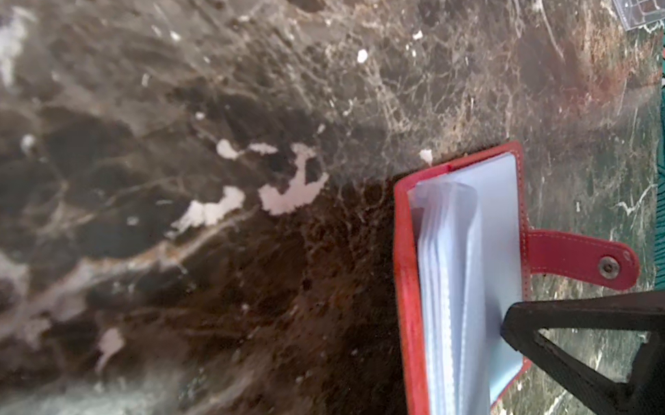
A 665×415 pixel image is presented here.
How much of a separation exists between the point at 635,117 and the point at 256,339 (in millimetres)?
428

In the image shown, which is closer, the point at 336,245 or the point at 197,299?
the point at 197,299

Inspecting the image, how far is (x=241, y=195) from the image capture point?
4.24 inches

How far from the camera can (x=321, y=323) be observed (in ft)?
0.411

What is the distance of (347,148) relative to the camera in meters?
0.129

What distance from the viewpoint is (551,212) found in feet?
0.800

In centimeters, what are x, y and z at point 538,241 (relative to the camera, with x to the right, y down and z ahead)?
(9.6, 1.4, 19.8)

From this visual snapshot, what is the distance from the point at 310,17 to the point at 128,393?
8.7 cm

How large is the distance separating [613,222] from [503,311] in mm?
226

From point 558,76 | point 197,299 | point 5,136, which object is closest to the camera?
point 5,136

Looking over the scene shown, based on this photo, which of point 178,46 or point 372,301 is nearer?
point 178,46

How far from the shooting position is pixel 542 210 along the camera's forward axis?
0.765ft

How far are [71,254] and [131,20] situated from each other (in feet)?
0.130

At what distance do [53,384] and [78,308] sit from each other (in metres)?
0.012

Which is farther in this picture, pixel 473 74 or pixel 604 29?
pixel 604 29

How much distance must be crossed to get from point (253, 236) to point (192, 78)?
3.3 centimetres

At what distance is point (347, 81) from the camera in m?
0.129

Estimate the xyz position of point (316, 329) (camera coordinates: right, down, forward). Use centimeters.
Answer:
(-0.3, 3.0, 12.4)

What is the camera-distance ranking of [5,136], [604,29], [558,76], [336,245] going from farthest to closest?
[604,29], [558,76], [336,245], [5,136]

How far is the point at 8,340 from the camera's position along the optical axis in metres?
0.082

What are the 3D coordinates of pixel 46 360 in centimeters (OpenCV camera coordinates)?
(-4.5, 2.3, 8.5)

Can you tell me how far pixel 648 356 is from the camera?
165mm

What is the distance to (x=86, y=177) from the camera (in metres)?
0.088
